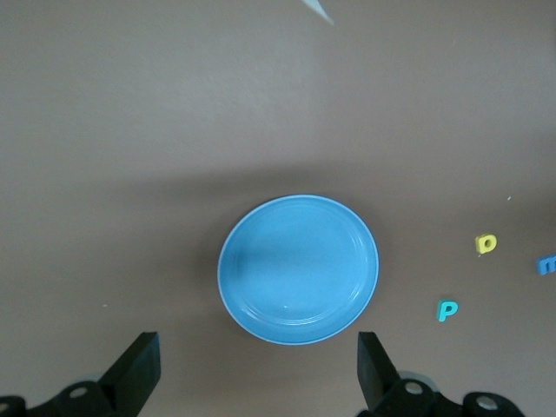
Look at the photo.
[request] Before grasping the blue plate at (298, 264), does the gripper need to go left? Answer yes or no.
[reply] no
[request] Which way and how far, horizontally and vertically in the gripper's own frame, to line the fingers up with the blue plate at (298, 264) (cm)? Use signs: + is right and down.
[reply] (3.2, 2.6)
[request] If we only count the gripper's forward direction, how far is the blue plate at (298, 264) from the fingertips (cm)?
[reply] 26.0
